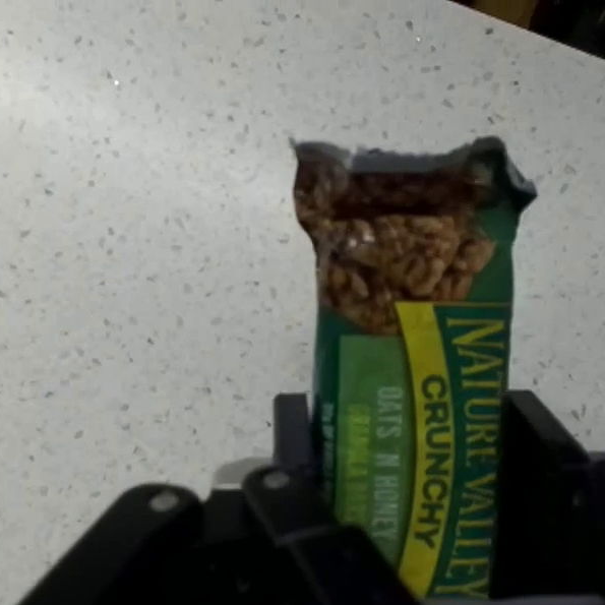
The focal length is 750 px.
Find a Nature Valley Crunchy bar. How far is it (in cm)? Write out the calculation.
Position in the image: (410, 217)
Endpoints: (315, 372), (506, 366)
Size in pixels = √((506 − 315)² + (372 − 366)²) = 191 px
True size ≈ 3.8 cm
Depth = focal length × true size ÷ size in pixels = 750 × 3.8 ÷ 191 = 14.9 cm
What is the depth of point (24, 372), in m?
0.249
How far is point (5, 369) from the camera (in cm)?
24.9
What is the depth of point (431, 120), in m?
0.254
